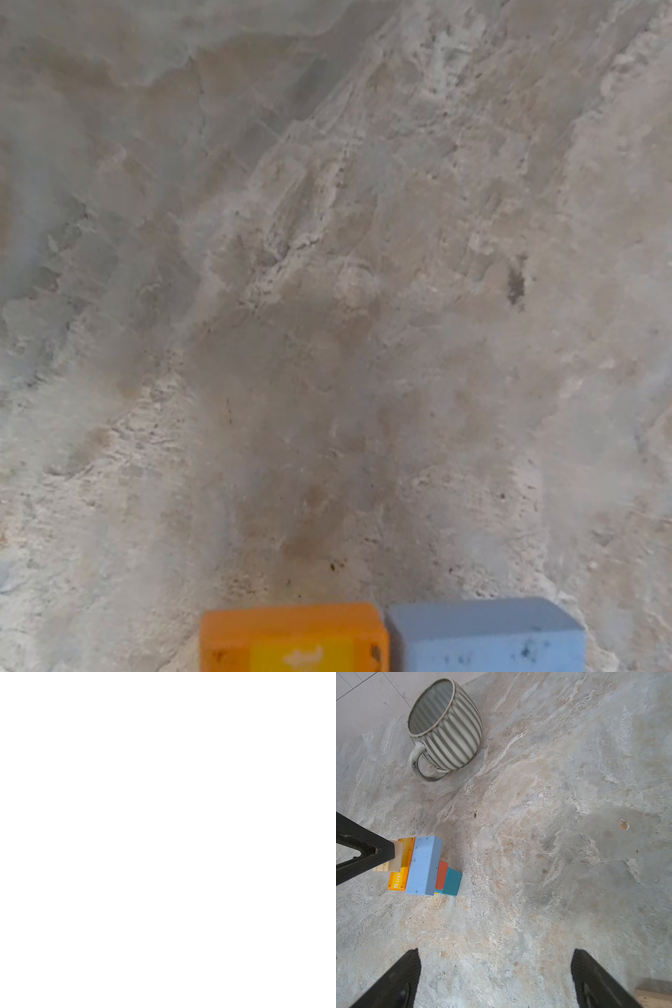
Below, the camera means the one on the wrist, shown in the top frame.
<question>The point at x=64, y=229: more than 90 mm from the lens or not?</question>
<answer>Yes</answer>
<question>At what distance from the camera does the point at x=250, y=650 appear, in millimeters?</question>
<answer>The depth is 107 mm.</answer>
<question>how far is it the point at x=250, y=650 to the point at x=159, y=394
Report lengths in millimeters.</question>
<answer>Around 68 mm.</answer>
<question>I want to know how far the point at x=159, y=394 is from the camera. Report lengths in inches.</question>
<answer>It's roughly 6.4 in from the lens.</answer>
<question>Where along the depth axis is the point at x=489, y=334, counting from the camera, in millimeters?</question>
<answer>Roughly 175 mm.</answer>
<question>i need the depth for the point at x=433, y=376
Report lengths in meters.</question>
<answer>0.173 m.</answer>
